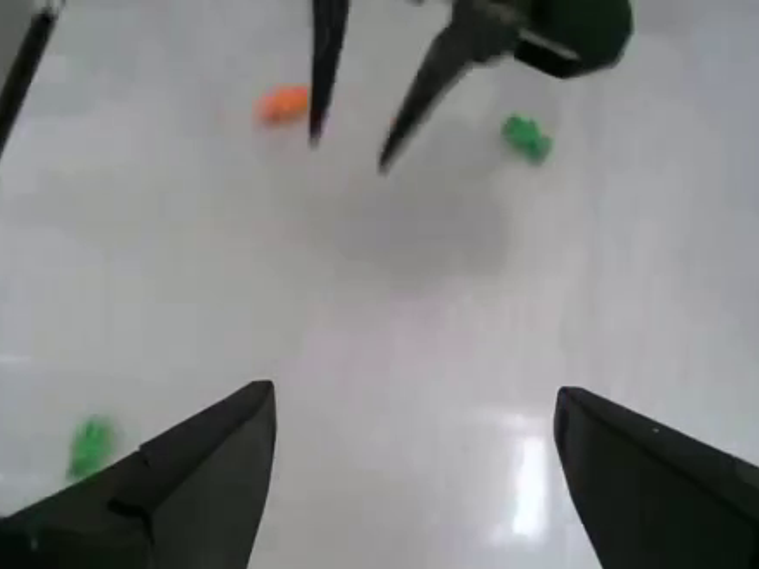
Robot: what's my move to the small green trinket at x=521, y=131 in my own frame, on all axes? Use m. Right: 0.087 m, up: 0.038 m, forward: 0.268 m.
